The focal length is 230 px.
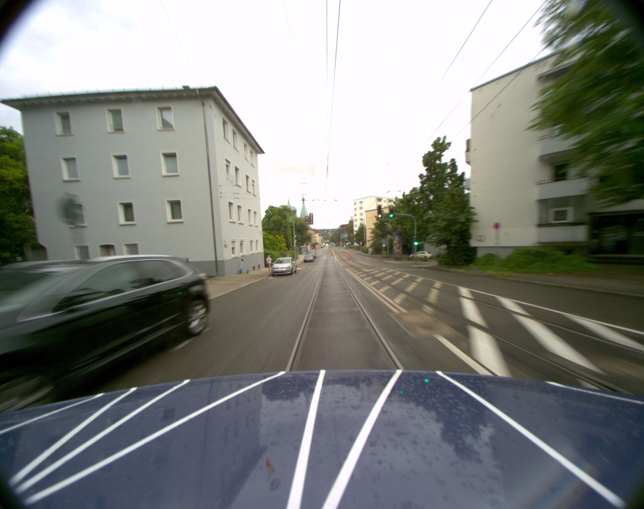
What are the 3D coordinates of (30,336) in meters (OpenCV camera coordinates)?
(-2.74, 0.74, 2.11)

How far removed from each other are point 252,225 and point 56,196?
13878mm

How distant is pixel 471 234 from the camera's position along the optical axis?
18.0 metres

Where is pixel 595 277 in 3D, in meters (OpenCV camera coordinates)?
(12.27, 0.92, 10.19)

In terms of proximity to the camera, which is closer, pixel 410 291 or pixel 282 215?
pixel 410 291

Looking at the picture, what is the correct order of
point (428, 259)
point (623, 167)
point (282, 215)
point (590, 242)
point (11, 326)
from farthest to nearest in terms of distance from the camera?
point (282, 215), point (428, 259), point (590, 242), point (623, 167), point (11, 326)

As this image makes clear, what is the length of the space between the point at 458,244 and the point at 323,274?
11911 millimetres

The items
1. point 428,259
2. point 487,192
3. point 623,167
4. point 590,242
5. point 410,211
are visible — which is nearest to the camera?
point 623,167

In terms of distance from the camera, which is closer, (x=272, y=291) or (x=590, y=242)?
(x=272, y=291)

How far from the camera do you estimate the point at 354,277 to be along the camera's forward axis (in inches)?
560

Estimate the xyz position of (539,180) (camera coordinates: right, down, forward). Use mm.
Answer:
(14703, -5172, 15383)

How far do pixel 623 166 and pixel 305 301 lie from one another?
10.5 m

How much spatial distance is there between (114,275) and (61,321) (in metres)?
1.01

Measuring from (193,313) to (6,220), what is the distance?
90.2 feet

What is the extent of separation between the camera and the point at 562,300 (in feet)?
22.5

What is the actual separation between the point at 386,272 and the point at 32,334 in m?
17.2

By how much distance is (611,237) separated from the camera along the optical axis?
15289 mm

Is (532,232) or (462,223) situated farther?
(462,223)

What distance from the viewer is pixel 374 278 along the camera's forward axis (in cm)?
1394

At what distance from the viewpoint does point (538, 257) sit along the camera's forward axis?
1311cm

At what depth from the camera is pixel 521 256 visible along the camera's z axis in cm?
1410

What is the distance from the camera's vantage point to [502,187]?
1679cm

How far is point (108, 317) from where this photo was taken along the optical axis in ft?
9.37
